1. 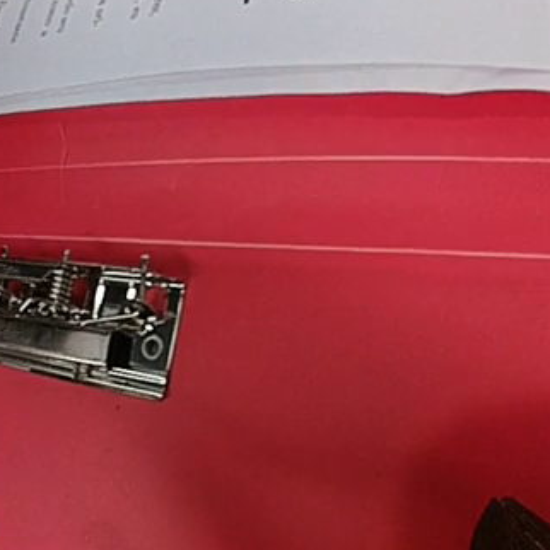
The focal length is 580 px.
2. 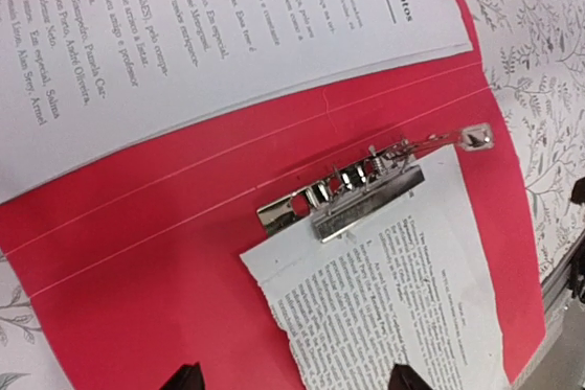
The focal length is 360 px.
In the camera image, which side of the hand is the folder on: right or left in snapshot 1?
Right.
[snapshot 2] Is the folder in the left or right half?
Left.
